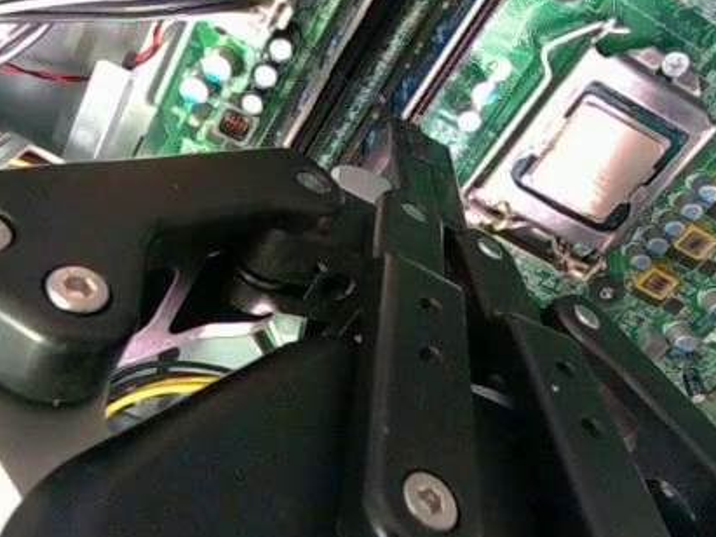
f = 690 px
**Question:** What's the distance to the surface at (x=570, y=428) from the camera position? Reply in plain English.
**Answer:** 8.7 cm or so.

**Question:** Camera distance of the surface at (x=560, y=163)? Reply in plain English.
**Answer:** 19.9 cm, roughly.

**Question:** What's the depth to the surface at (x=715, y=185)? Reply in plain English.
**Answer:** The camera is 20.2 cm from the surface at (x=715, y=185).

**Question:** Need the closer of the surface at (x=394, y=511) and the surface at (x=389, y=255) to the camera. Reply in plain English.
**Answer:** The surface at (x=394, y=511), it seems.

